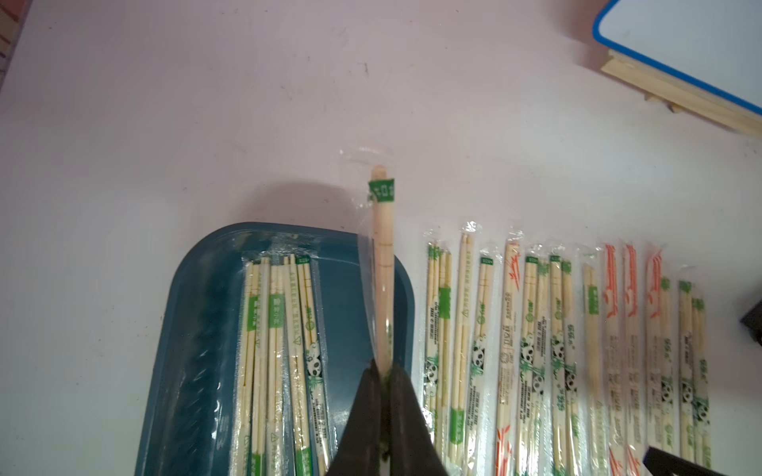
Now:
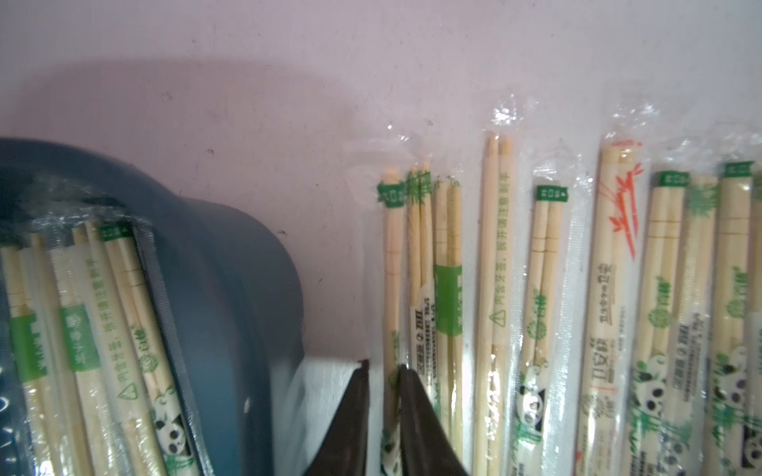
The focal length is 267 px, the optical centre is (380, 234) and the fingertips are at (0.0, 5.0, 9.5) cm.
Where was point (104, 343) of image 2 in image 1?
[291, 314]
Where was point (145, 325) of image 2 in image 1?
[310, 306]
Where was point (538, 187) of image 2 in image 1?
[481, 257]
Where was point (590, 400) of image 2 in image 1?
[503, 355]
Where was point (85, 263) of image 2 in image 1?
[288, 274]
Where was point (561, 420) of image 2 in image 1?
[491, 364]
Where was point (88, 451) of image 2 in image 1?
[268, 372]
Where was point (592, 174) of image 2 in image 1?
[502, 255]
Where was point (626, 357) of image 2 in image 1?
[518, 335]
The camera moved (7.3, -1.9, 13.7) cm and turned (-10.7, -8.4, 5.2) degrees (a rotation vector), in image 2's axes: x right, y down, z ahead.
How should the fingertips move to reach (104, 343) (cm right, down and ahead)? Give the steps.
In image 1: (291, 314)
Lens distortion: small
Corrected for the turn = (291, 314) rotated by (10.7, 8.4, -5.2) degrees = (340, 266)
Disparity in x = 340 - 104 = 236 px
Pixels from centre = 340 - 380 = -40 px
Depth = (focal length × move right - pixels from centre × move ahead) / disparity = (267 × 7.3 - (-40) × 13.7) / 236 = (1949.1 - (-548)) / 236 = 2497.1 / 236 = 10.6 cm
Right of the camera ≈ -11.0 cm
Down from the camera ≈ 4.1 cm
From the fingertips = (right, down, depth) - fingertips = (-11.0, 4.1, 10.6) - (0.0, 5.0, 9.5) = (-11.0, -0.9, 1.1) cm
Between the fingers? no
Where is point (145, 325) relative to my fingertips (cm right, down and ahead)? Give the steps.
In image 1: (310, 306)
Lens distortion: small
Corrected for the turn = (310, 306) rotated by (10.7, 8.4, -5.2) degrees = (356, 257)
Disparity in x = 356 - 145 = 211 px
Pixels from centre = 356 - 380 = -24 px
Depth = (focal length × move right - pixels from centre × move ahead) / disparity = (267 × 7.3 - (-24) × 13.7) / 211 = (1949.1 - (-328.8)) / 211 = 2277.9 / 211 = 10.8 cm
Right of the camera ≈ -9.6 cm
Down from the camera ≈ 3.5 cm
From the fingertips = (right, down, depth) - fingertips = (-9.6, 3.5, 10.8) - (0.0, 5.0, 9.5) = (-9.6, -1.5, 1.3) cm
Between the fingers? no
